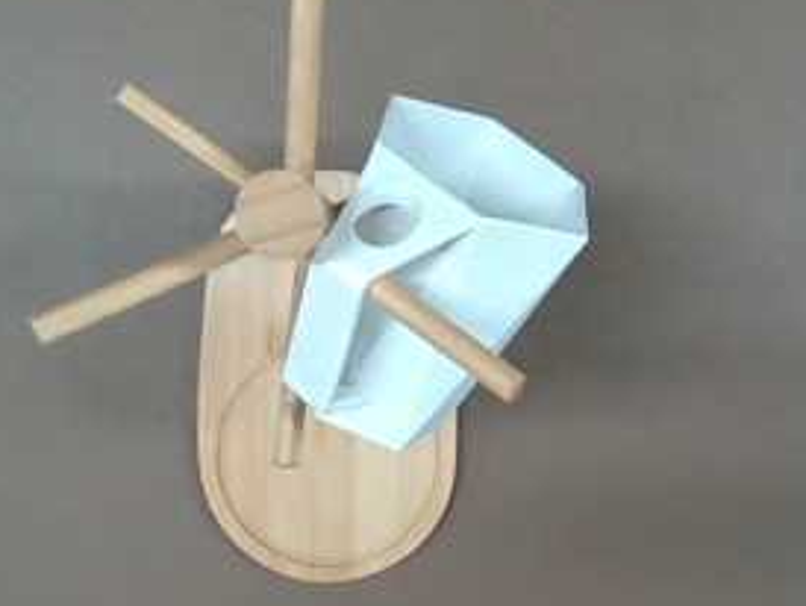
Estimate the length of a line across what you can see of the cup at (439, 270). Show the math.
Actual span ≈ 12.0 cm
Edges: (359, 434), (508, 130)
Apparent span = √((508 - 359)² + (434 - 130)²) = 339 px
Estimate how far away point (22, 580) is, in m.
0.623
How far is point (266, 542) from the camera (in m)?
0.619
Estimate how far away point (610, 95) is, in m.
0.611
